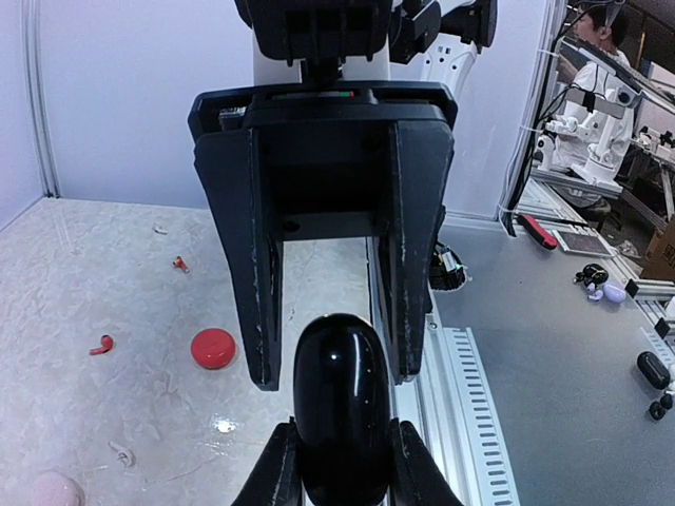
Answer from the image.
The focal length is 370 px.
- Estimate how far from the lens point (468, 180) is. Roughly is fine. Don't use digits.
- seventy centimetres
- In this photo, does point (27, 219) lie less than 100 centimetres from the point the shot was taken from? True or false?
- true
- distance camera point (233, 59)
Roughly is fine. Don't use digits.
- fifty-eight centimetres
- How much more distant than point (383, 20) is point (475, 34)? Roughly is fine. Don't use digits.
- twenty-nine centimetres
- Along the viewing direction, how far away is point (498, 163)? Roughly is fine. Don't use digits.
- sixty-seven centimetres
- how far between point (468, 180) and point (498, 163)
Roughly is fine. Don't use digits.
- seven centimetres
